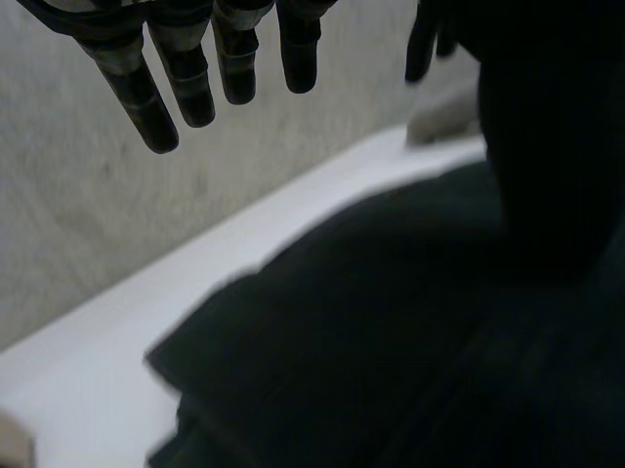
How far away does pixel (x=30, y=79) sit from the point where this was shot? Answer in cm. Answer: 47.9 cm.
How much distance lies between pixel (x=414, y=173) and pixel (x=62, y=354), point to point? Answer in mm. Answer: 431 mm.
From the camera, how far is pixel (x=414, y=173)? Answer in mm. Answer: 468 mm.
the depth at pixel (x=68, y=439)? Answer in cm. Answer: 24.2 cm.
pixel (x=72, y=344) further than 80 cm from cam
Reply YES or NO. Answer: NO.
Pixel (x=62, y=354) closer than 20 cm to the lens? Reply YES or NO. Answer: NO.
